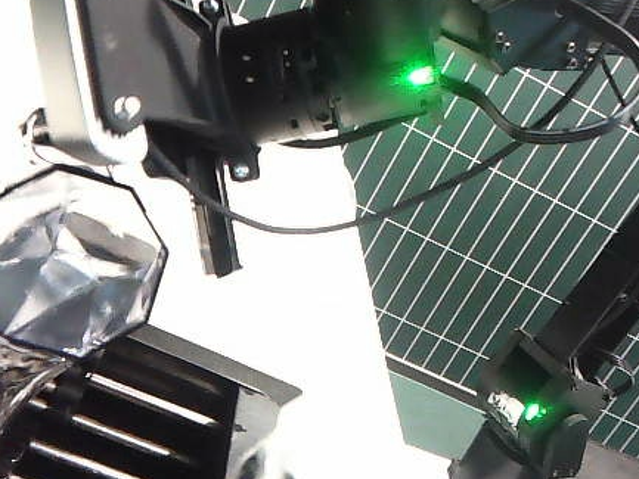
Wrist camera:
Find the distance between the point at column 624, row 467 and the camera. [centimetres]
That's 66.5cm.
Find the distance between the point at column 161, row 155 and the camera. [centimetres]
That's 29.5cm.
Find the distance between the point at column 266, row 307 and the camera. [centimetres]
That's 55.8cm.
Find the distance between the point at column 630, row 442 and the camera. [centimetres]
That's 224.6cm.
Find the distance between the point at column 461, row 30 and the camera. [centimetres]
That's 30.2cm.
